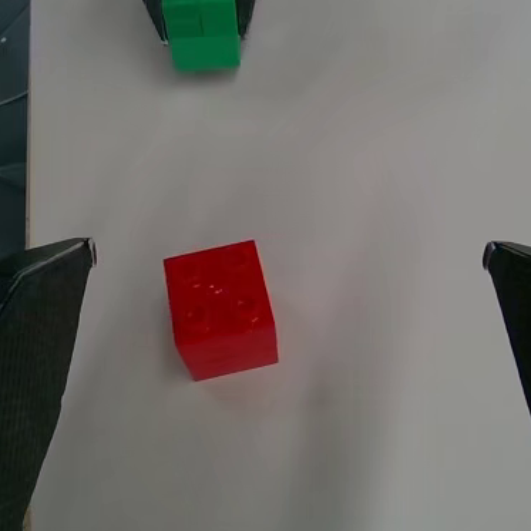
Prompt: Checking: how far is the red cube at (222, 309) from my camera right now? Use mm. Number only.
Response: 172

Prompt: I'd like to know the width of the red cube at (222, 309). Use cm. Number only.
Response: 3.1

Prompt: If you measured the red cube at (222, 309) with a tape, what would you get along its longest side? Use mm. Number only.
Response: 44

